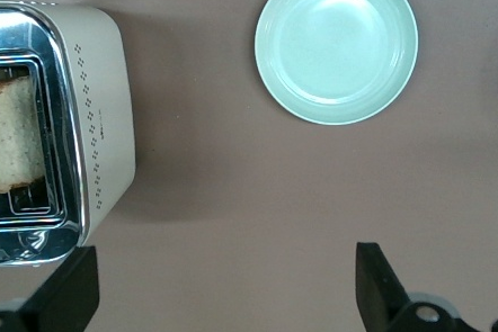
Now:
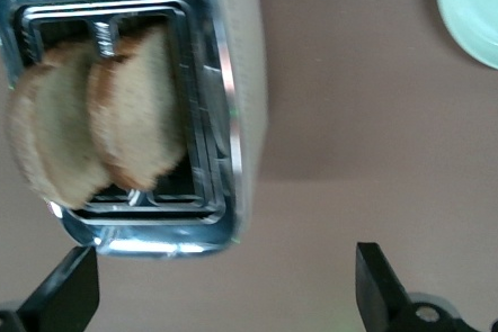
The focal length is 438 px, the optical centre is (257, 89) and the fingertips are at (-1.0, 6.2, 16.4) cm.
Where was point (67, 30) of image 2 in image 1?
out of view
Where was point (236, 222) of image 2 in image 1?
[78, 230]
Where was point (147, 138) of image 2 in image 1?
[7, 155]
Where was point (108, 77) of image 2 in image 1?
out of view
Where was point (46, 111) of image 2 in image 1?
out of view
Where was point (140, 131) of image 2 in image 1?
[2, 148]
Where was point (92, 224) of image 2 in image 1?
out of view
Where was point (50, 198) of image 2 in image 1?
out of view
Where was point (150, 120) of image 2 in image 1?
[12, 142]
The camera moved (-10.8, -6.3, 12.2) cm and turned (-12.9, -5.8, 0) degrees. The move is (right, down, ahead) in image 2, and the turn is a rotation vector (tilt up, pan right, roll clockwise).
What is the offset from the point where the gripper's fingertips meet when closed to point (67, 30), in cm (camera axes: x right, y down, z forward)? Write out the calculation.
Match in image 1: out of view, so can't triangulate
Estimated depth ≈ 28.6 cm
Right of the camera = (x − centre x) × depth / focal length = (67 − 257) × 28.6 / 438 = -12.4 cm
Down from the camera = (y − centre y) × depth / focal length = (30 − 89) × 28.6 / 438 = -3.9 cm
Offset = (right, down, depth) − fingertips = (-12.4, -3.9, 28.6) − (-1.0, 6.2, 16.4) = (-11.4, -10.1, 12.2) cm
Between the fingers? no
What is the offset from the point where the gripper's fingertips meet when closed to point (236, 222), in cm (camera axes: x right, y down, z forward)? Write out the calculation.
Match in image 1: (78, 230)
Lens distortion: small
Corrected for the turn = (78, 230) rotated by (12.9, 5.8, 0) degrees = (134, 124)
Parallax in x = 134 − 236 = -102 px
Pixels from centre = 134 − 257 = -123 px
Depth = (focal length × move right − pixels from centre × move ahead) / parallax = (438 × (-10.8) − (-123) × 12.2) / (-102) = (-4730.4 − (-1500.6)) / (-102) = -3229.8 / (-102) = 31.7 cm
Right of the camera = (x − centre x) × depth / focal length = (236 − 257) × 31.7 / 438 = -1.5 cm
Down from the camera = (y − centre y) × depth / focal length = (222 − 89) × 31.7 / 438 = 9.6 cm
Offset = (right, down, depth) − fingertips = (-1.5, 9.6, 31.7) − (-1.0, 6.2, 16.4) = (-0.5, 3.4, 15.3) cm
Between the fingers? no
